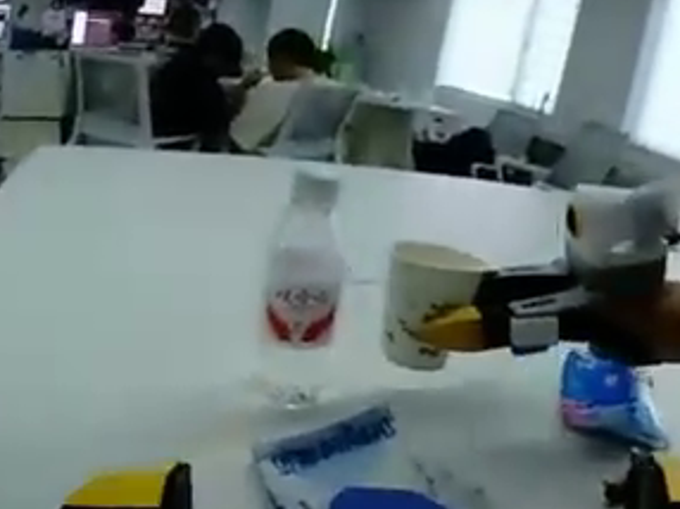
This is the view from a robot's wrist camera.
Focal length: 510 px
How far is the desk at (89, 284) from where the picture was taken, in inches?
Somewhere near 17.4 inches.
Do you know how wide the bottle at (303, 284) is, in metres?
Looks like 0.049 metres.
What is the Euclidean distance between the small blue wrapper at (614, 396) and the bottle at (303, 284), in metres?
It comes to 0.307 metres.
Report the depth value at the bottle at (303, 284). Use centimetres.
About 31.8 centimetres.
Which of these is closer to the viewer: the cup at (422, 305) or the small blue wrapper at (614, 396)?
The cup is closest.
